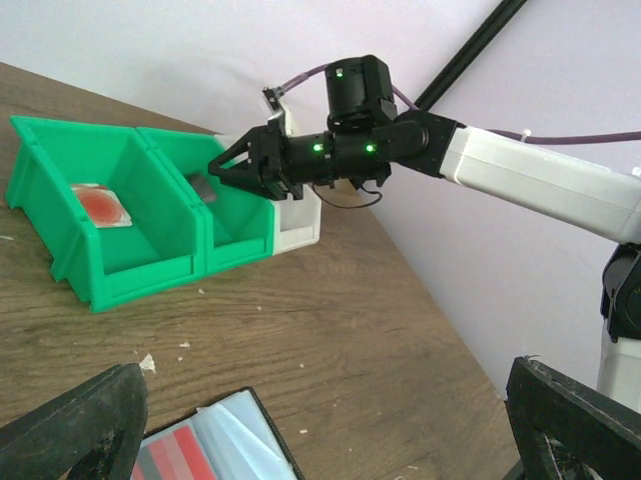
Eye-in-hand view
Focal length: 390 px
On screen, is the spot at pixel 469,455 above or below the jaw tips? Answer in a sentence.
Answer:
In the picture, the spot at pixel 469,455 is below the jaw tips.
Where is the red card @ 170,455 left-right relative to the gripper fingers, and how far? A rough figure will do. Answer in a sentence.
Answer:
My estimate is 5 inches left.
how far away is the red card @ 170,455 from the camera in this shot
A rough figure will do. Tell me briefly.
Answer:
12 inches or so.
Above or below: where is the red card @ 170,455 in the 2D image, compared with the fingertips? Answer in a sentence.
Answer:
In the 2D image, the red card @ 170,455 is below the fingertips.
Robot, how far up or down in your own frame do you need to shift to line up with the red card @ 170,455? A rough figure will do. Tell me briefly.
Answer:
8 inches down.
